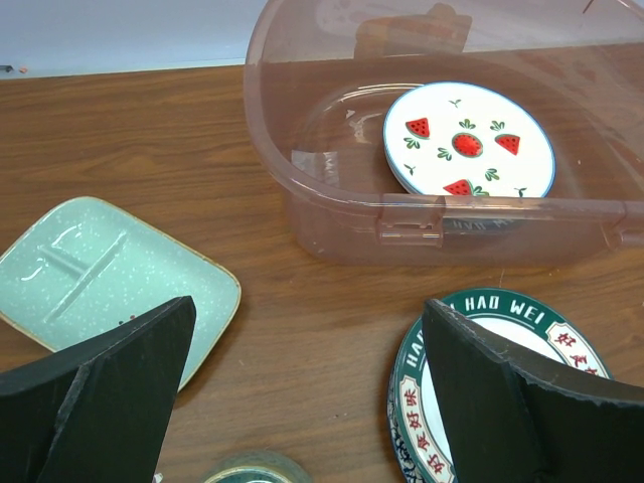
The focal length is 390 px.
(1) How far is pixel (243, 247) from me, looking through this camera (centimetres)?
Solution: Around 41.3 centimetres
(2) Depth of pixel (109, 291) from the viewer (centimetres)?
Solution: Around 36.7 centimetres
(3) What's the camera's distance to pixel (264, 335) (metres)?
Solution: Around 0.372 metres
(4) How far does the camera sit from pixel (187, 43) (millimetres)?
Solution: Around 534 millimetres
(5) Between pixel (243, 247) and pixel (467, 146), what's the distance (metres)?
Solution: Around 0.292 metres
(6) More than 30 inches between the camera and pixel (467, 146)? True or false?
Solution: False
